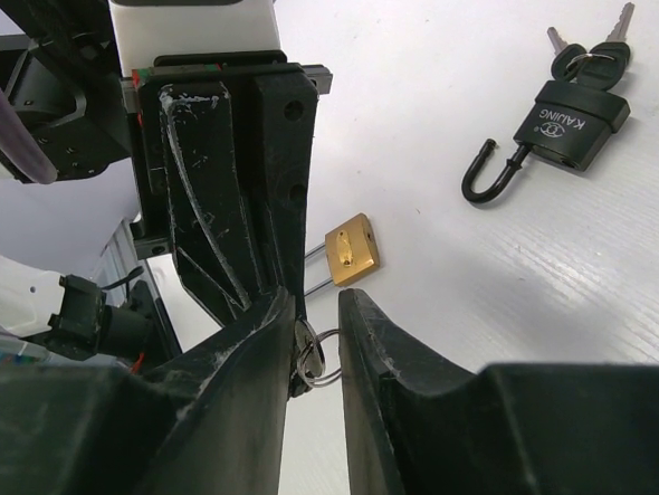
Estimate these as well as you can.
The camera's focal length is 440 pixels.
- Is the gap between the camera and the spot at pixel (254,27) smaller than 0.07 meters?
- no
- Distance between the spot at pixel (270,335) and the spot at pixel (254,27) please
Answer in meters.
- 0.112 meters
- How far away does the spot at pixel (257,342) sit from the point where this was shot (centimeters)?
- 9.2 centimeters
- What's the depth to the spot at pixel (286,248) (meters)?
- 0.165 meters
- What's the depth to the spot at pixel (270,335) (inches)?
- 3.9 inches
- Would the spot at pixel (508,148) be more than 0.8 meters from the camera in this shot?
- no
